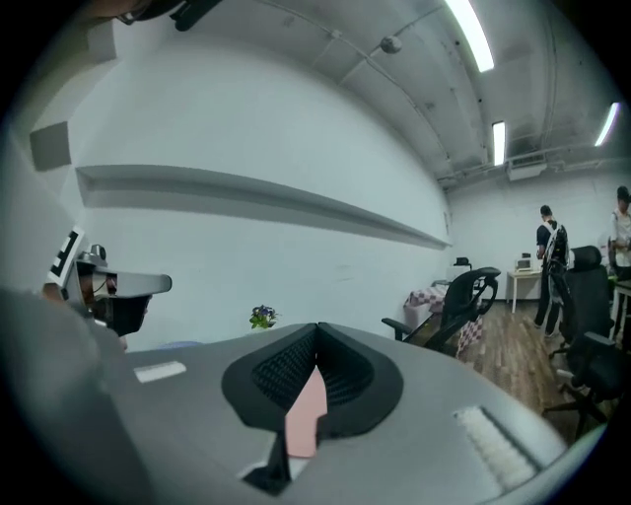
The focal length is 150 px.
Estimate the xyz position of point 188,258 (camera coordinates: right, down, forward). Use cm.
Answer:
(-61.2, 4.3, 56.4)

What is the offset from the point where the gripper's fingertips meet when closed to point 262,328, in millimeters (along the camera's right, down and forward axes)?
(-215, 256, 413)

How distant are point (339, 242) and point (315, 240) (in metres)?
0.22

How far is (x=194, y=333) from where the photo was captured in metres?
0.53

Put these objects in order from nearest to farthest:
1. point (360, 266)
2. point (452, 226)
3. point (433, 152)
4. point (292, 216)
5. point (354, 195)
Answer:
point (292, 216)
point (354, 195)
point (360, 266)
point (433, 152)
point (452, 226)

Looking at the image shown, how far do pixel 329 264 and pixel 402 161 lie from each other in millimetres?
1799

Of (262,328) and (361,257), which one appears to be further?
(361,257)

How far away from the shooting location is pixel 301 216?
0.93 metres

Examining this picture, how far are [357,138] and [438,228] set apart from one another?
228.5 centimetres

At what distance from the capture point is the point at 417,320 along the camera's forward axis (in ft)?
5.99

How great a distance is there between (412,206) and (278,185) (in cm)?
164.4

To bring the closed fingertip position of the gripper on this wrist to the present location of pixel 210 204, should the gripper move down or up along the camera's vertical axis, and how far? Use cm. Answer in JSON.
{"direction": "up", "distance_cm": 28.1}

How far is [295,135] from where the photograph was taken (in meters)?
0.77

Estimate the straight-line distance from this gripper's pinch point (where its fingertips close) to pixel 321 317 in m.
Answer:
0.92

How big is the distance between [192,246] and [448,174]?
179.34 inches

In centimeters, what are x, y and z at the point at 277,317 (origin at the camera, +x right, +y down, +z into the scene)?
(-23.6, 37.9, 77.7)

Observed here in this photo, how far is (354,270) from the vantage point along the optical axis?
1151mm

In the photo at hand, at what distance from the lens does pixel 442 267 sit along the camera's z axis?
9.307ft

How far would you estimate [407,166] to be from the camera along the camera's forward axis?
1.77 m

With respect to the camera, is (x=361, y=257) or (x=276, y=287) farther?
(x=361, y=257)

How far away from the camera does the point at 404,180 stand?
1596 mm

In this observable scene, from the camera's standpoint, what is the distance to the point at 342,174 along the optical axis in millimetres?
958

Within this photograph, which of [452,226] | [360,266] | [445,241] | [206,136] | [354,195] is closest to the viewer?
[206,136]

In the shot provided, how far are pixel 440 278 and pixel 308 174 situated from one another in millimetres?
3432

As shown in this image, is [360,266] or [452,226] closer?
[360,266]

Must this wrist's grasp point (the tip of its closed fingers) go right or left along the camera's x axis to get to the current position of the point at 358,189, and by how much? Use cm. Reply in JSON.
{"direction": "right", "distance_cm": 29.2}

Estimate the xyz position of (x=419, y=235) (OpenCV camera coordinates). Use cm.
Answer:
(146.2, -21.2, 193.5)
